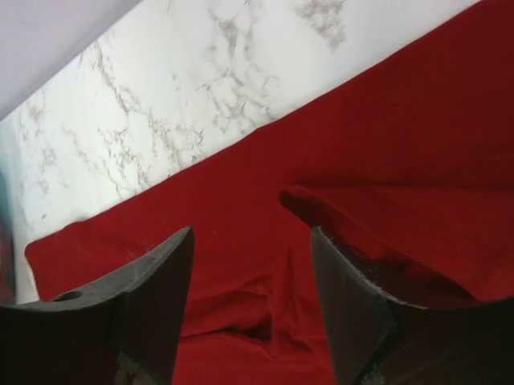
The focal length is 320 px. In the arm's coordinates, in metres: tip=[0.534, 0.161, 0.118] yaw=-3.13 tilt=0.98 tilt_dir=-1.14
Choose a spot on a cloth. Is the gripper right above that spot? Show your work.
Cloth: at (397, 162)
Going straight down, the gripper lands at: (308, 223)
Offset right in the image ≈ 0.054 m
Offset up in the image ≈ 0.039 m
Image right, in the arm's axes = (cos(yaw), sin(yaw)) = (cos(-3.13), sin(-3.13)) = (-1.000, -0.012)
Image up, in the arm's axes = (-sin(yaw), cos(yaw)) = (0.012, -1.000)
Move = offset right * image right + offset up * image up = 0.054 * (-1.000, -0.012) + 0.039 * (0.012, -1.000) = (-0.054, -0.040) m
Goal = tip + move = (0.534, 0.161) + (-0.054, -0.040) = (0.480, 0.121) m
Length of the move = sqrt((-0.054)^2 + (-0.040)^2) = 0.067 m
Lined up (within 0.02 m)? 0.067 >= 0.02, so no
